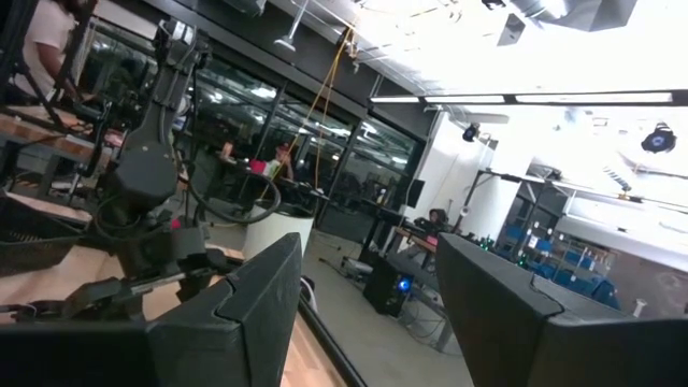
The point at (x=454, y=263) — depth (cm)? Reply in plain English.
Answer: The z-distance from the camera to the point at (x=454, y=263) is 9 cm.
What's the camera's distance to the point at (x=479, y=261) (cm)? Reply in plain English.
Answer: The range from the camera to the point at (x=479, y=261) is 8 cm.
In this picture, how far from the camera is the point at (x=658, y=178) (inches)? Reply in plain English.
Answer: The point at (x=658, y=178) lies at roughly 167 in from the camera.
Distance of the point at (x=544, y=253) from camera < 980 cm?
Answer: yes
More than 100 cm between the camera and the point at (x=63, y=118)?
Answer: yes
